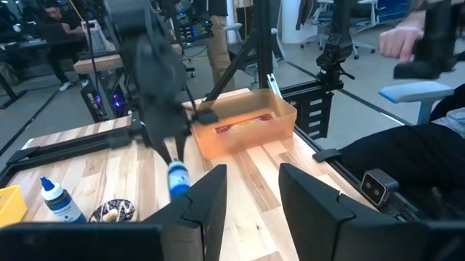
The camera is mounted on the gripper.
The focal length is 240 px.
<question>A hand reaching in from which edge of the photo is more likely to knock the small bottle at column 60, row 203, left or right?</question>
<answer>left</answer>
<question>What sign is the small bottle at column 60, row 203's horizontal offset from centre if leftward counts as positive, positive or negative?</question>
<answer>positive</answer>
